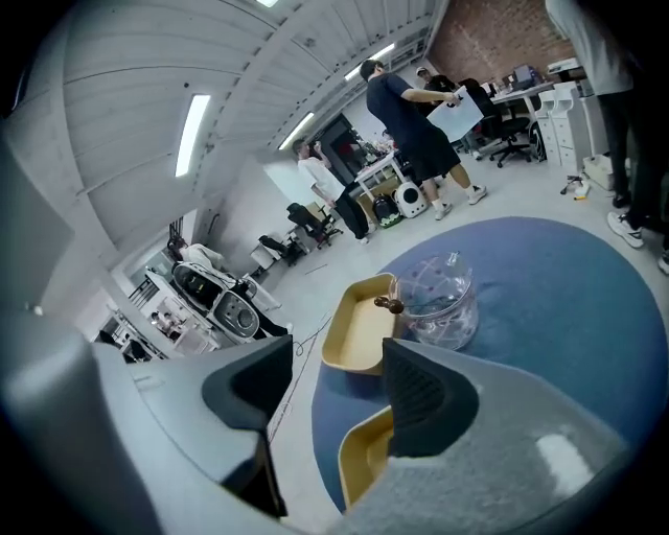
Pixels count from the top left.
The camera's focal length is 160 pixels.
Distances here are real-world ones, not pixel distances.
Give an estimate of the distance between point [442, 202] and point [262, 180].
I'd say 143.8 inches.
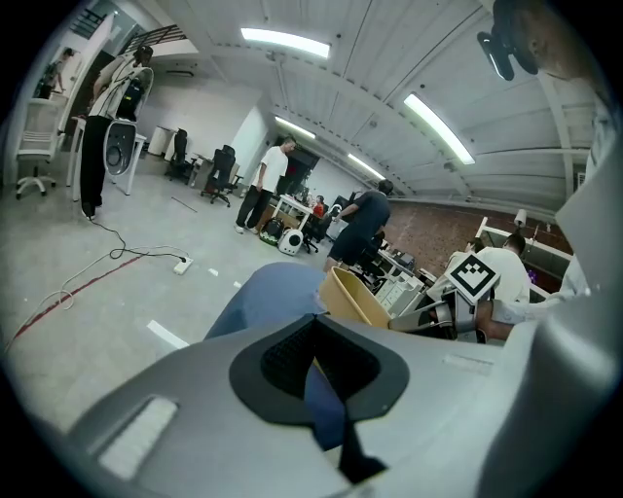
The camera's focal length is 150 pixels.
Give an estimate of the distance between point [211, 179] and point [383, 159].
I'd say 156.5 inches.
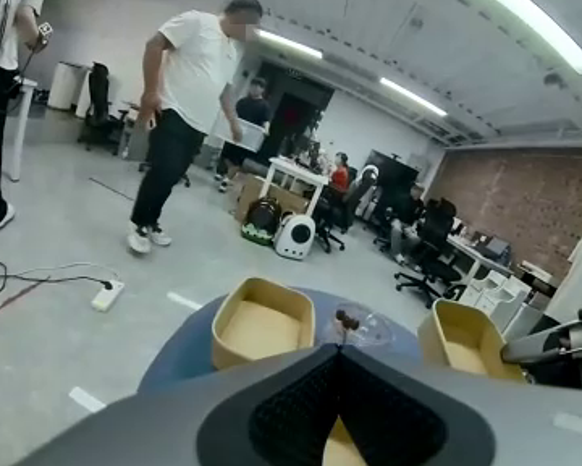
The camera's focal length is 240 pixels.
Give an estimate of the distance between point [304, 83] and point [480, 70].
I'd say 142.0 inches.
